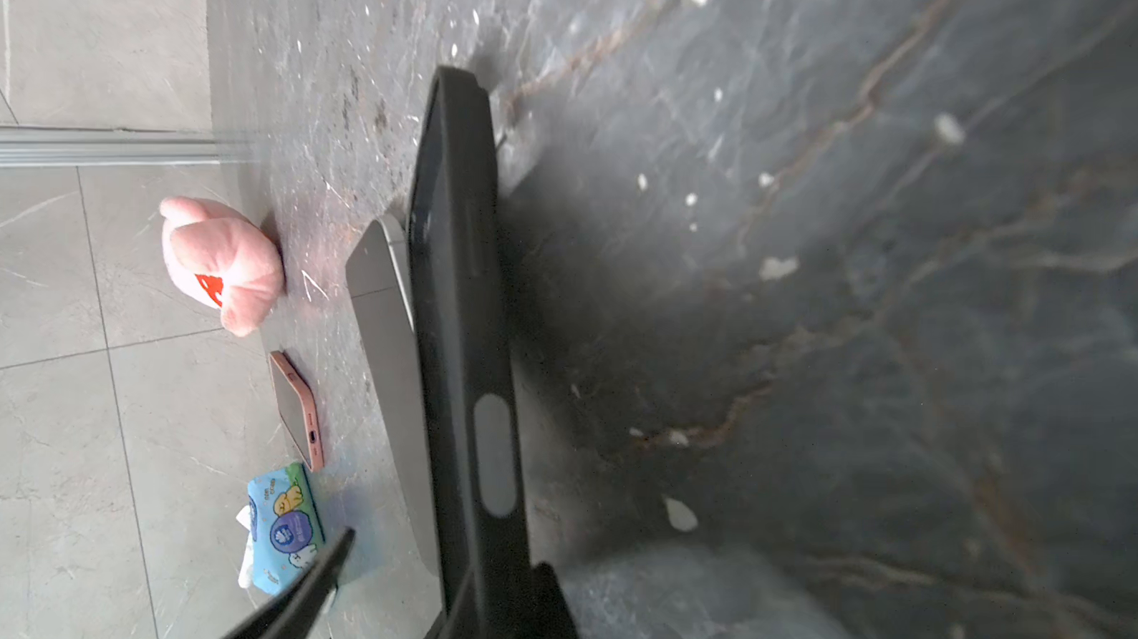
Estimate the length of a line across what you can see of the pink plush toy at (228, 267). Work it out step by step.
Physical span ≈ 12.7 cm
Edges: (159, 208), (272, 304)
Span in the image = sqrt((272 - 159)^2 + (304 - 208)^2) = 148 px
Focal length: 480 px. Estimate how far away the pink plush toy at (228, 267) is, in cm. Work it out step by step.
Distance from the camera = focal length * physical span / span in the image = 480 * 12.7 / 148 = 41.2 cm
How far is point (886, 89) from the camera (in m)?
0.062
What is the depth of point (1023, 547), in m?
0.059
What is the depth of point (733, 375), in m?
0.087
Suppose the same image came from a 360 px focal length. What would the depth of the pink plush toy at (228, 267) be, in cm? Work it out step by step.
Distance from the camera = focal length * physical span / span in the image = 360 * 12.7 / 148 = 30.9 cm
